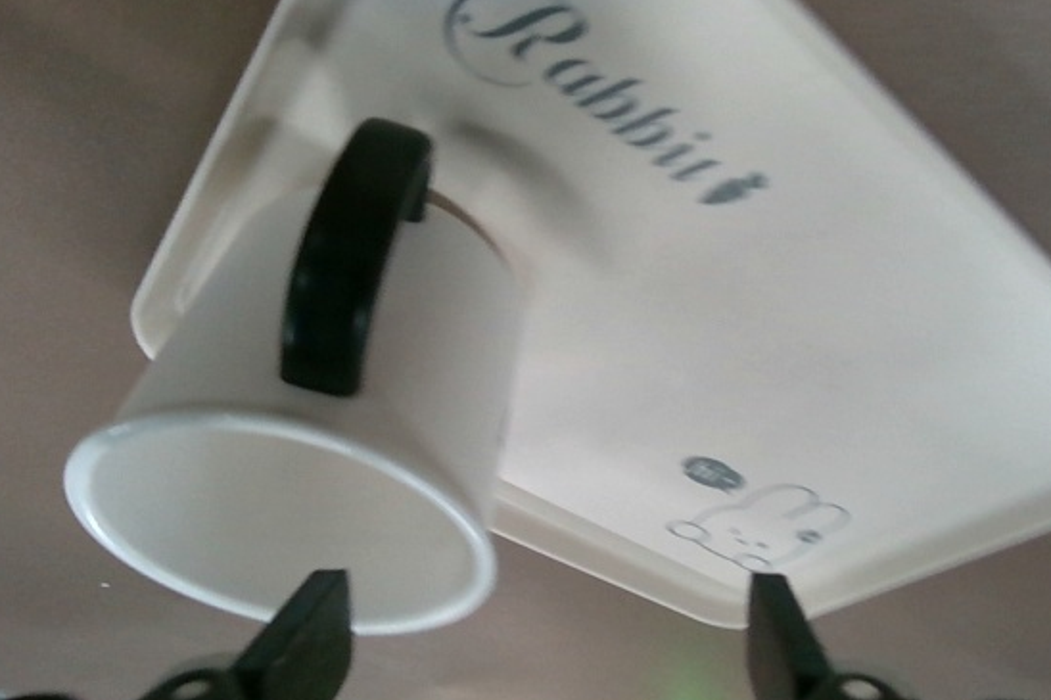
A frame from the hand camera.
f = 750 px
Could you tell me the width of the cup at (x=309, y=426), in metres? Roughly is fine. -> Approximately 0.08 m.
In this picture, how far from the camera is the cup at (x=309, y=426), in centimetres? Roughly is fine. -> Approximately 14 cm.
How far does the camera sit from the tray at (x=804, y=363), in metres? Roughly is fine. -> Approximately 0.24 m.
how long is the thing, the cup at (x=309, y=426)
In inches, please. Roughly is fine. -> Approximately 5 in.
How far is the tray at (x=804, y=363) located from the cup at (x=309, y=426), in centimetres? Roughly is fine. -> Approximately 16 cm.
